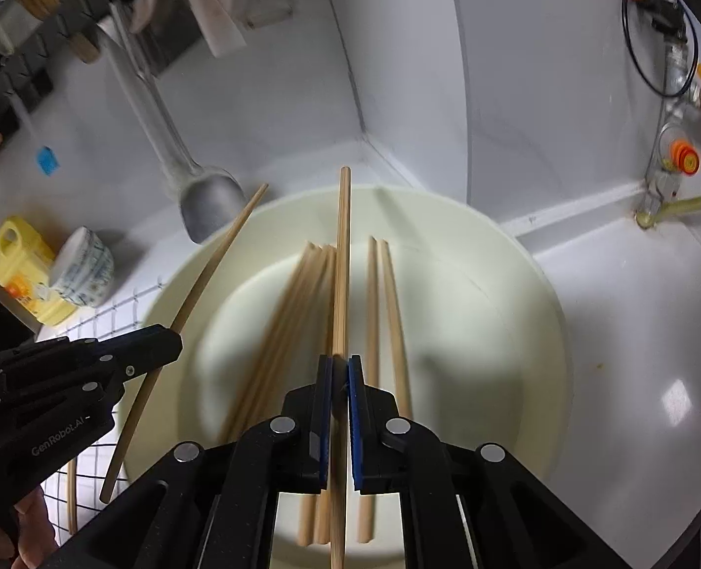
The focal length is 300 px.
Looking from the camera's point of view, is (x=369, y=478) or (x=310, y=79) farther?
(x=310, y=79)

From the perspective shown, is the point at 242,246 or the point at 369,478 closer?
the point at 369,478

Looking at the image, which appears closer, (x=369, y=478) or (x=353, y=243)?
(x=369, y=478)

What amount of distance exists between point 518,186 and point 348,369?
0.20 metres

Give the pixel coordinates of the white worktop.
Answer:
[633,316]

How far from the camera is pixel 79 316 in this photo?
0.37 meters

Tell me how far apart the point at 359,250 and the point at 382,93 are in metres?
0.18

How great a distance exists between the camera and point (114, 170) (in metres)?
0.33

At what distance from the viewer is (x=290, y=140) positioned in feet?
1.30

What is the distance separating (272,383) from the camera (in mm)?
206

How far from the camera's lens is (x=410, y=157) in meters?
0.29

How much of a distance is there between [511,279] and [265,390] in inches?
7.33

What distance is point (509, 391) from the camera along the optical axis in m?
0.17

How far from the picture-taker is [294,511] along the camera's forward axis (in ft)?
0.48

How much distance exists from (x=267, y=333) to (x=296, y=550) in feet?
0.54

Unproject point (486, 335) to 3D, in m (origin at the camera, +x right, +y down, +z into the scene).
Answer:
(0.096, 0.035, 0.196)

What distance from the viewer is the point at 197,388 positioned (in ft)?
0.71

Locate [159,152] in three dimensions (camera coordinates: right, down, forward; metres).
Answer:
(-0.262, -0.188, 0.333)
